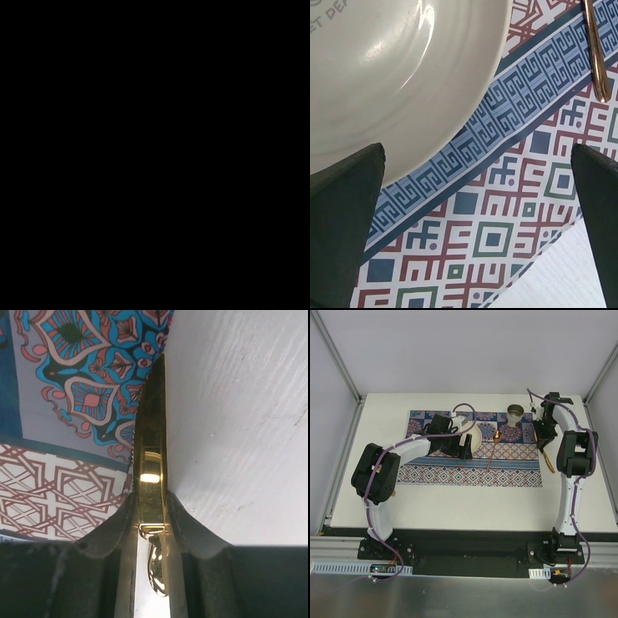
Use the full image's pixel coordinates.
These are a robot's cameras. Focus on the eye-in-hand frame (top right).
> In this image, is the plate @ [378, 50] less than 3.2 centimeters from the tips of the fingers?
No
